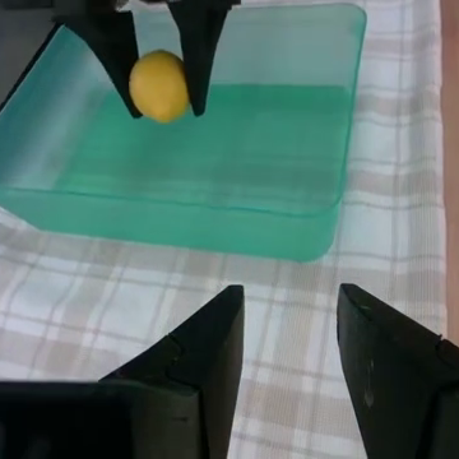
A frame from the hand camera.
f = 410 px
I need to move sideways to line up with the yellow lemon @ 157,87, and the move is 7 cm to the left.
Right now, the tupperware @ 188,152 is 25 cm from the gripper tips.
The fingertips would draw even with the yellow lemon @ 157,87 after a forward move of 18 cm.
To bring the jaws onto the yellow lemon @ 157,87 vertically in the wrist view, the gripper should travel 5 cm up.
